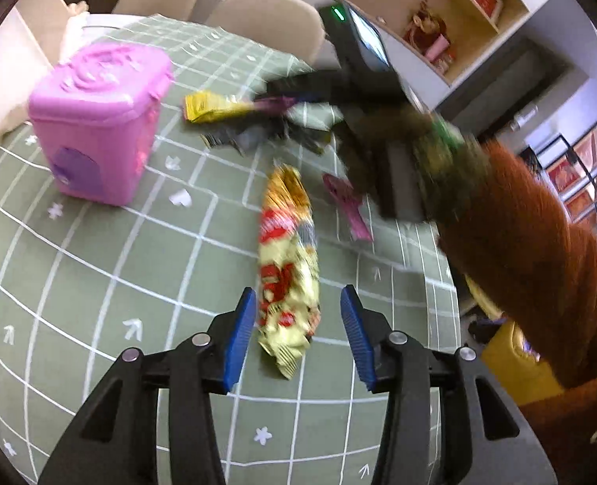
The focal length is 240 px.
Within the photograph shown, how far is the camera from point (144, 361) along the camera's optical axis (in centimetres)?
6.5

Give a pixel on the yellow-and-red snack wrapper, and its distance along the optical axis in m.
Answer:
(288, 268), 0.163 m

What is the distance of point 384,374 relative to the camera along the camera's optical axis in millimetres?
64

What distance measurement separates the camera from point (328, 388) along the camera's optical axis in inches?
6.23

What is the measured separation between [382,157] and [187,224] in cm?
15.7

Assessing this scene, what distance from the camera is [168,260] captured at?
0.144 m

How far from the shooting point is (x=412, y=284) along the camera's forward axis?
258 millimetres

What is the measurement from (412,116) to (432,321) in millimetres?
229

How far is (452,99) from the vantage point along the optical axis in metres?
2.084

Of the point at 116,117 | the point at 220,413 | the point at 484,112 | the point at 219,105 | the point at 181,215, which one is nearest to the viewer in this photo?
the point at 116,117

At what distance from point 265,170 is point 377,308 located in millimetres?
167

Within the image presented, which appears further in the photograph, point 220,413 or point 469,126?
point 469,126

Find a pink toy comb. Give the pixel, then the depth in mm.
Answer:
[349, 204], 231 mm

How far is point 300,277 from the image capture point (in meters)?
0.158

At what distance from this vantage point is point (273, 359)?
0.493 feet

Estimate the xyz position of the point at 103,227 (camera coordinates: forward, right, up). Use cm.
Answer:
(12.6, -13.3, 0.9)

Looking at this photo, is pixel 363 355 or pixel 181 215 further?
pixel 181 215

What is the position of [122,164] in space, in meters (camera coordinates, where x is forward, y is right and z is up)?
(0.105, -0.100, 0.043)

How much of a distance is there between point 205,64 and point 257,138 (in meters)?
0.180

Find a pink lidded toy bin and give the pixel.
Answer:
(101, 122)
